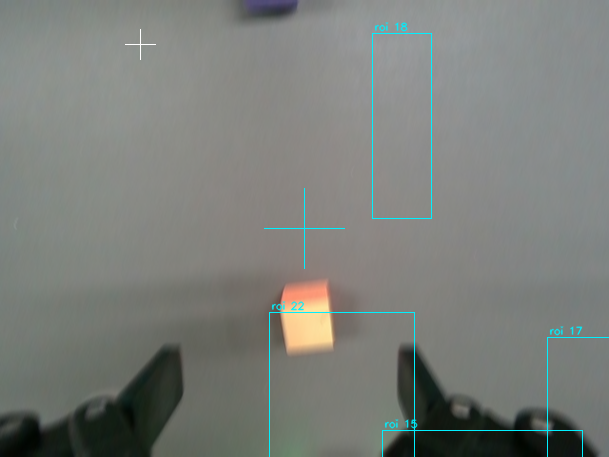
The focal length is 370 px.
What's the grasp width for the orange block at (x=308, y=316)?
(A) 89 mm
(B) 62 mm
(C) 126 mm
B
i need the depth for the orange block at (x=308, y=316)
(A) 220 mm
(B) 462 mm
B
